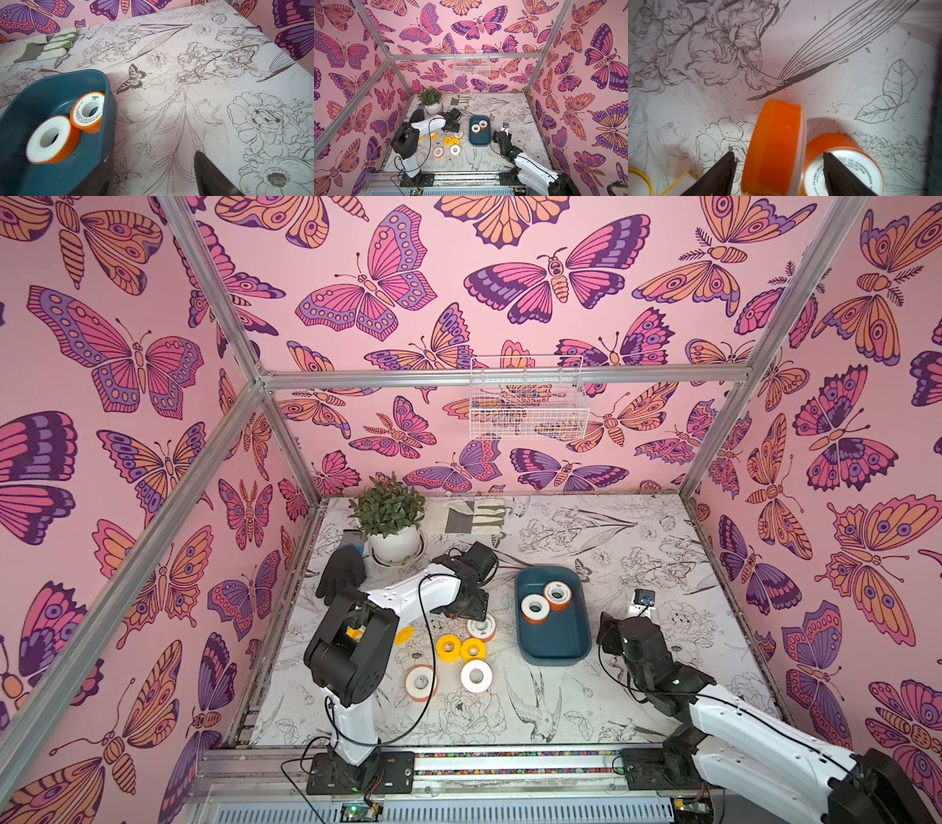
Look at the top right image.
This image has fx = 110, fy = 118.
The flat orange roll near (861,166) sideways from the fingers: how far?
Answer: 2.7 in to the right
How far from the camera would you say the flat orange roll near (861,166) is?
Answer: Around 3.6 in
